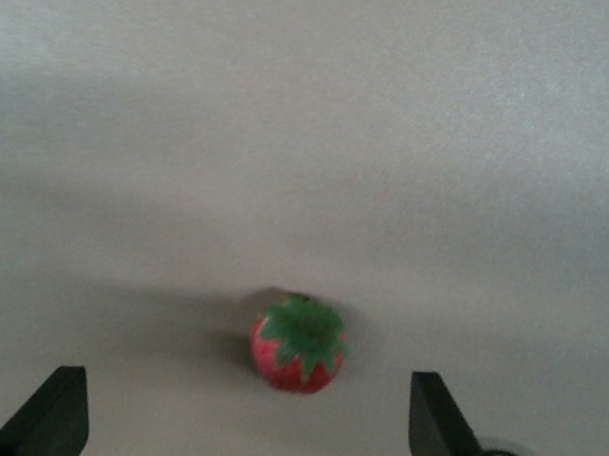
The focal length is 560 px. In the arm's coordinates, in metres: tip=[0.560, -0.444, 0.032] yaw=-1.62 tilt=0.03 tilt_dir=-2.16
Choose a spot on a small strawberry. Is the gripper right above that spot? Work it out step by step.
Small strawberry: at (298, 336)
Going straight down, the gripper lands at: (253, 354)
Error right in the image ≈ 0.015 m
Error up in the image ≈ 0.015 m
Image right, in the arm's axes = (cos(yaw), sin(yaw)) = (cos(-1.62), sin(-1.62)) = (-0.049, -0.999)
Image up, in the arm's axes = (-sin(yaw), cos(yaw)) = (0.999, -0.049)
Move = error right × image right + error up × image up = 0.015 × (-0.049, -0.999) + 0.015 × (0.999, -0.049) = (0.014, -0.016) m
Goal = tip + move = (0.560, -0.444) + (0.014, -0.016) = (0.574, -0.460) m
Distance to move = √(0.014² + (-0.016)²) = 0.021 m
Lined up (within 0.02 m)? 0.021 ≥ 0.02, so no
